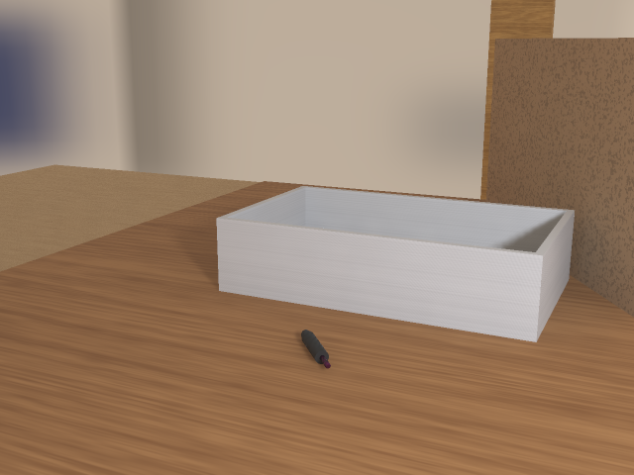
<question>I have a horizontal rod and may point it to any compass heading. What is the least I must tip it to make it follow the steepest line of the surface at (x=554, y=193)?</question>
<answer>90°</answer>
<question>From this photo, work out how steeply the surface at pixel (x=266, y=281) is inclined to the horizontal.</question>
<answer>90°</answer>
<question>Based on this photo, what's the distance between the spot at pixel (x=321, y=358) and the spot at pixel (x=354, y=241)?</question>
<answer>4.4 in</answer>
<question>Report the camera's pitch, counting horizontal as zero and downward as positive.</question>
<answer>15°</answer>
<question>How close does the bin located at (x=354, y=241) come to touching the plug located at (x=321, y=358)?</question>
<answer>2.4 in</answer>
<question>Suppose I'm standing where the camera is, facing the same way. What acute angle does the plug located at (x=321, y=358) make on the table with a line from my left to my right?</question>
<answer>75°</answer>
